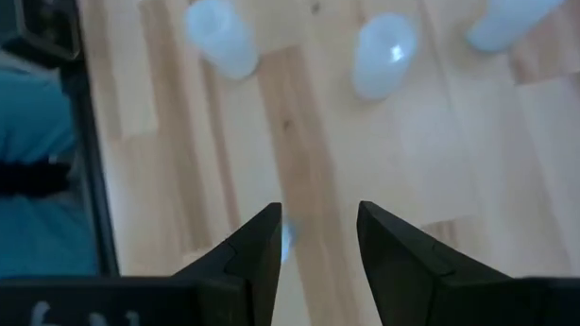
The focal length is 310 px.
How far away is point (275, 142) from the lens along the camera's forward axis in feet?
0.768

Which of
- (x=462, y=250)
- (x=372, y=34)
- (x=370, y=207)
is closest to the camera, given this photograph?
(x=370, y=207)

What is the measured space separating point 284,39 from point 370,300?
0.204 meters

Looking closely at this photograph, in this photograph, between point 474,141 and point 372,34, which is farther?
point 474,141

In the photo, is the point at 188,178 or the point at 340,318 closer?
the point at 340,318

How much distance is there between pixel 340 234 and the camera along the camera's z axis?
0.221 m

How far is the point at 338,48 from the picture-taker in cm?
23.3

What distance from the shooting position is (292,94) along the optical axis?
0.772 ft

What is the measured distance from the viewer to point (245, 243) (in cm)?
7.3

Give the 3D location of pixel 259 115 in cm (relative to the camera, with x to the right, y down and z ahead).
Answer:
(-2.4, -3.6, 23.7)

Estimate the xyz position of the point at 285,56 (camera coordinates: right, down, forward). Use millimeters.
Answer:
(-3, -83, 239)

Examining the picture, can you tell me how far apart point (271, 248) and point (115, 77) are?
0.246 metres

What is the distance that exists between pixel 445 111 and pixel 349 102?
6.8 centimetres

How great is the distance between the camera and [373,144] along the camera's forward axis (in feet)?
0.733

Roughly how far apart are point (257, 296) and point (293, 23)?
0.727ft

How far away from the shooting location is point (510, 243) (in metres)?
0.205

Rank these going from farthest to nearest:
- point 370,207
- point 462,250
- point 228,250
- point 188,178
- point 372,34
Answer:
1. point 188,178
2. point 462,250
3. point 372,34
4. point 370,207
5. point 228,250

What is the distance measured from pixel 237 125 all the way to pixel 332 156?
7.7 cm

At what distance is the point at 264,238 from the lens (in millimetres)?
77

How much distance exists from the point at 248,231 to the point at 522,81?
231 millimetres

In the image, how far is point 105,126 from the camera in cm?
25.6

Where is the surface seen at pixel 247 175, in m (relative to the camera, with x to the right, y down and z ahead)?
(-0.033, 0.009, 0.235)
